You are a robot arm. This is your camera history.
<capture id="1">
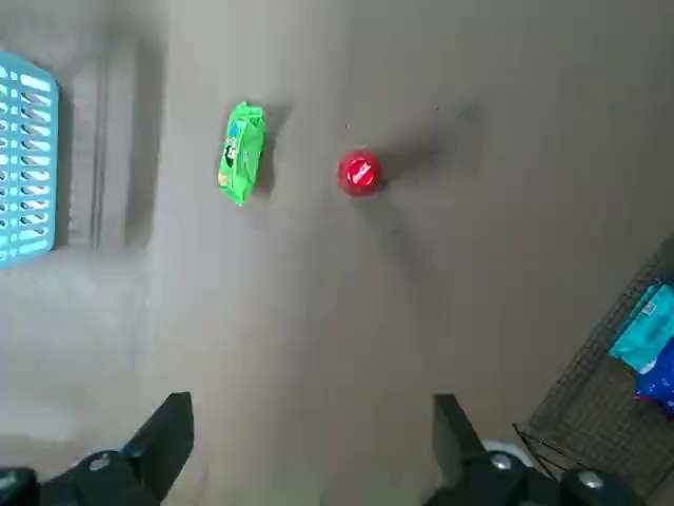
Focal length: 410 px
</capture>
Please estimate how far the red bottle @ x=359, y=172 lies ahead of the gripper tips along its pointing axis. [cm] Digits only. 23.4
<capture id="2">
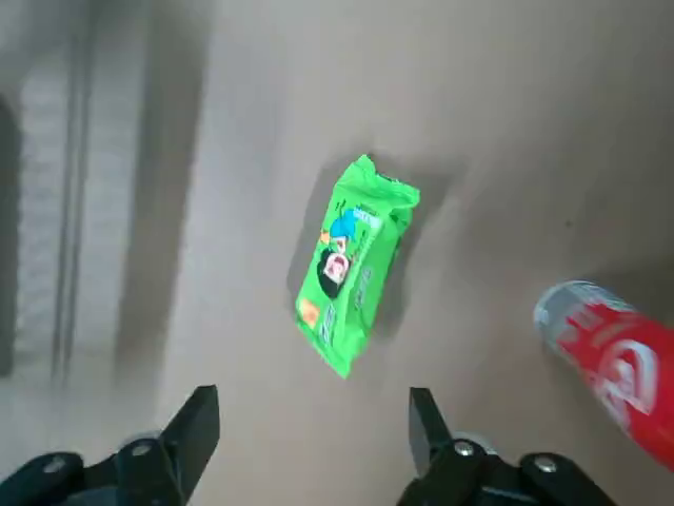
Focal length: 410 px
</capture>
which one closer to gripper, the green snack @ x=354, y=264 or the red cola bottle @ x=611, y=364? green snack
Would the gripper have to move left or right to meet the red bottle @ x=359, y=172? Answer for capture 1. right
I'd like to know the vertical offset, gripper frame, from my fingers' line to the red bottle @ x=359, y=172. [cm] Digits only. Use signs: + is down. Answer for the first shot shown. -10.4
